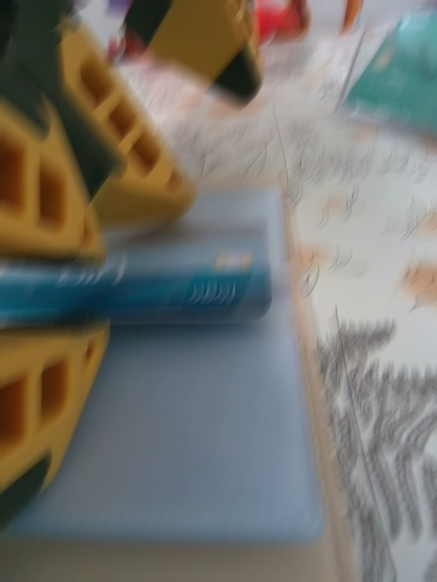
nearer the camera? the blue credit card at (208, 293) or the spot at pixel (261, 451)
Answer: the spot at pixel (261, 451)
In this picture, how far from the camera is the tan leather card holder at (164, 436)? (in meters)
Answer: 0.076 m
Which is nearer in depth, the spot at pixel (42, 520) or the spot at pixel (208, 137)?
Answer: the spot at pixel (42, 520)
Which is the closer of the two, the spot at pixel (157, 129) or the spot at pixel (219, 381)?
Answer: the spot at pixel (219, 381)
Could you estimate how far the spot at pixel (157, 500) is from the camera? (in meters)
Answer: 0.066 m
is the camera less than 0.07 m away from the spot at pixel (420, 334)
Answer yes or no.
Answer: no
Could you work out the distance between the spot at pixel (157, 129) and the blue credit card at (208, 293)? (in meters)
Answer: 0.218 m
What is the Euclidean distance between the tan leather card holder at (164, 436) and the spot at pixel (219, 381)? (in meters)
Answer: 0.018 m
